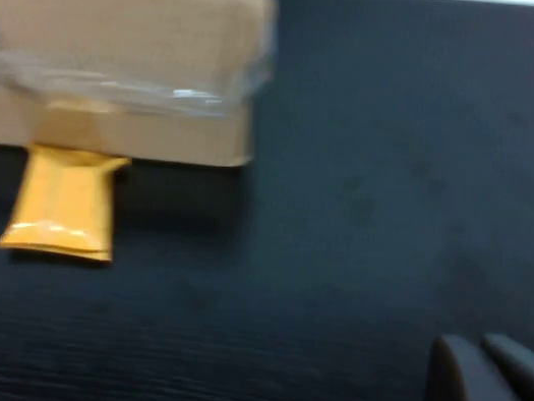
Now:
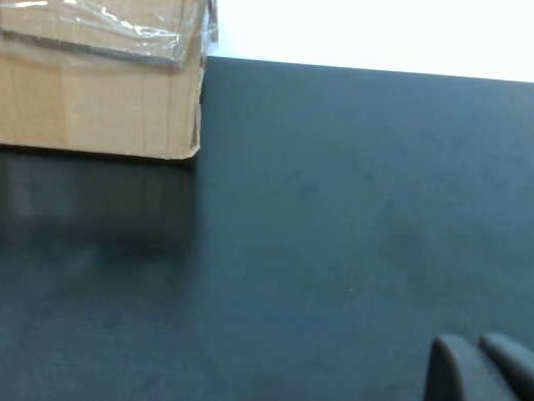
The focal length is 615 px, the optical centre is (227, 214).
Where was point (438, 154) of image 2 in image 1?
[526, 144]
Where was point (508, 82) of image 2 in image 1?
out of view
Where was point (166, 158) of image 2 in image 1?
[212, 165]
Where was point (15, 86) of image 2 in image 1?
[43, 113]
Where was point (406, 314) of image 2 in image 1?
hidden
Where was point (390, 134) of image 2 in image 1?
[473, 114]
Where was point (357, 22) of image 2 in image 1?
out of view
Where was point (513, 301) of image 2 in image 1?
out of view
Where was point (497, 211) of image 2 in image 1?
out of view
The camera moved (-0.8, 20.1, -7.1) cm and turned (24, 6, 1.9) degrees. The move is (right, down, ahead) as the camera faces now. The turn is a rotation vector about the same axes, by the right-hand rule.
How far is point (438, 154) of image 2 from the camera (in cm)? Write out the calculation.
Same point in image 1: (526, 144)
Lens distortion: small
Corrected for the turn = (526, 144) rotated by (-24, -6, -1.9) degrees = (461, 396)
Parallax in y = 396 − 154 = 242 px
Pixels from centre = 396 − 214 = 182 px
Depth = (focal length × move down − pixels from centre × move ahead) / parallax = (615 × 20.1 − 182 × (-7.1)) / 242 = (12361.5 − (-1292.2)) / 242 = 13653.7 / 242 = 56.4 cm
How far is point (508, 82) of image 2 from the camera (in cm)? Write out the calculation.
Same point in image 1: out of view, so can't triangulate
Estimated depth ≈ 68.5 cm
